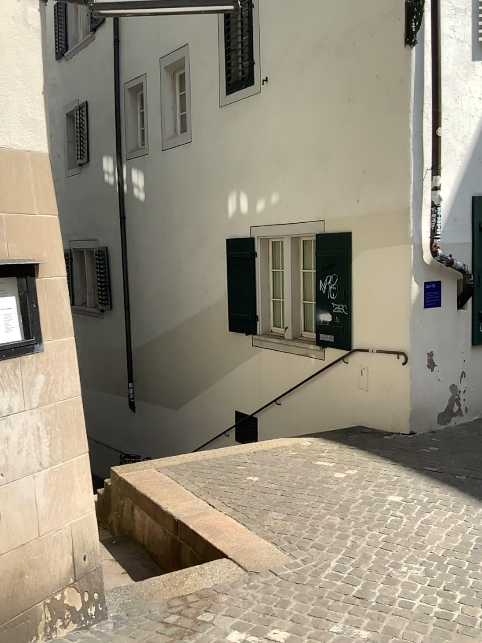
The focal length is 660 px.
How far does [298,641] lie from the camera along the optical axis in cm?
311

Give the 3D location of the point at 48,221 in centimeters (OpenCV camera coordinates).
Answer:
(-94, -49, 318)

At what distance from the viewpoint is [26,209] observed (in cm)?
307

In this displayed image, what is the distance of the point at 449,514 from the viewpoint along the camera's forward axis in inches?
182

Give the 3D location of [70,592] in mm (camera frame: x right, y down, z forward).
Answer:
(-838, 1326, 3221)

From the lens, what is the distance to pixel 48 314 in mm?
3178

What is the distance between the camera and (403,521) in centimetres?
455

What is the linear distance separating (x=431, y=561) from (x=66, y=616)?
6.93 ft

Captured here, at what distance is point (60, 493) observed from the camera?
3.20 m

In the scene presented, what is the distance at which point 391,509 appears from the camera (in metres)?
4.79

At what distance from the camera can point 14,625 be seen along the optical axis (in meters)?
2.98

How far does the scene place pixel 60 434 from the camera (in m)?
3.21

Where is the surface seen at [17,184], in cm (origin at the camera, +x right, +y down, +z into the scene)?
(-103, -63, 302)
